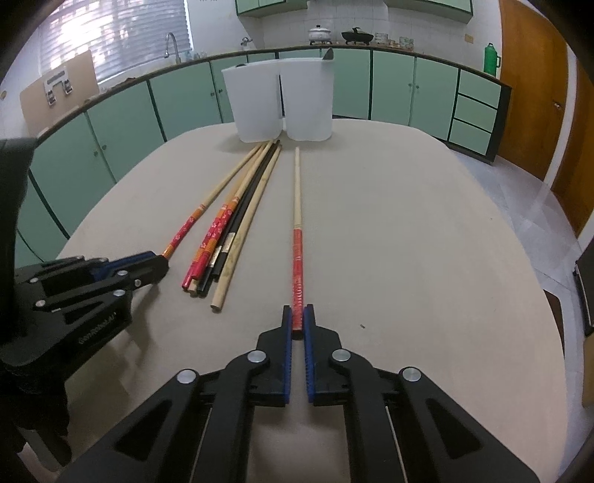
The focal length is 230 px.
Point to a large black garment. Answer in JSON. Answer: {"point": null}
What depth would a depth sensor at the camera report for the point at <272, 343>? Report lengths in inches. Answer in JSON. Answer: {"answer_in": 3.5}
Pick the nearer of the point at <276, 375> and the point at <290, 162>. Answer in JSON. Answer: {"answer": "point at <276, 375>"}
